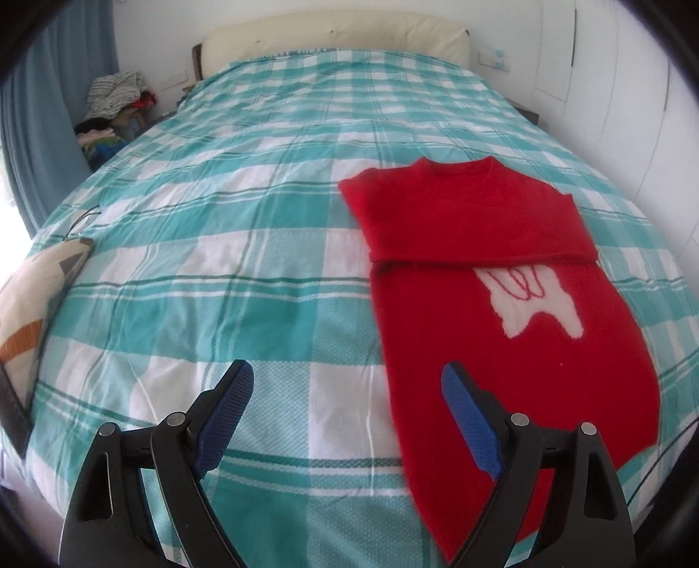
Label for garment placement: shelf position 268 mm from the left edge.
I need to know: is the bed at column 262, row 219 over 5.4 inches from the camera? (yes/no) yes
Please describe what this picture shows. A two-fingered gripper is positioned over a bed with a teal and white checked cover, on which a partly folded red garment lies, with a curtain, a pile of fabric and white cabinet panels around the room.
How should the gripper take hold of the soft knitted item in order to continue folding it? Pinch an edge gently and lift slowly
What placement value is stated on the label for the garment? The label states a placement value of 268 mm from the left edge.
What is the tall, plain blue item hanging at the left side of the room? A curtain
